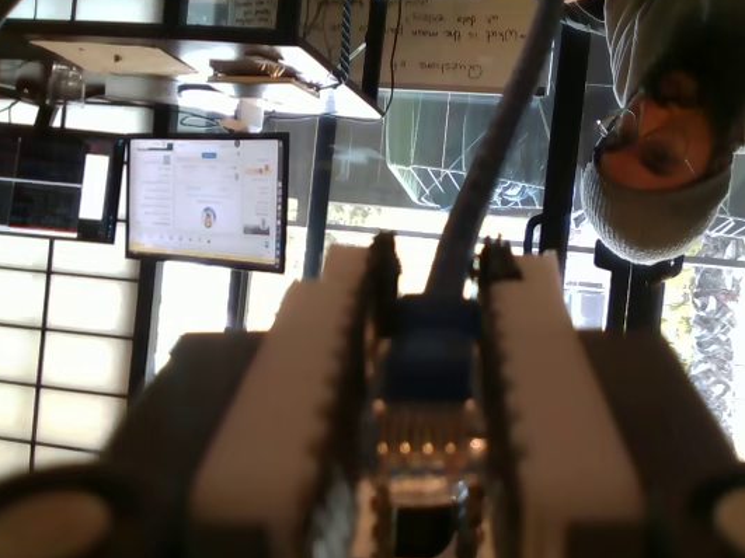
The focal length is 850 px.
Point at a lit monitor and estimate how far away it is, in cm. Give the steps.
Position in the image: (205, 201)
Opposite edges: (206, 263), (207, 135)
Span in pixels = √((207 − 206)² + (263 − 135)²) = 128 px
Physical span ≈ 31.4 cm
Depth = focal length × physical span ÷ span in pixels = 850 × 31.4 ÷ 128 = 208.5 cm
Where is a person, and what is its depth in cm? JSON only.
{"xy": [689, 114], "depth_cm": 113.1}
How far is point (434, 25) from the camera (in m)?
2.386
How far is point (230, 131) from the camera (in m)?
2.119
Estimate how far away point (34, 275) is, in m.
2.511
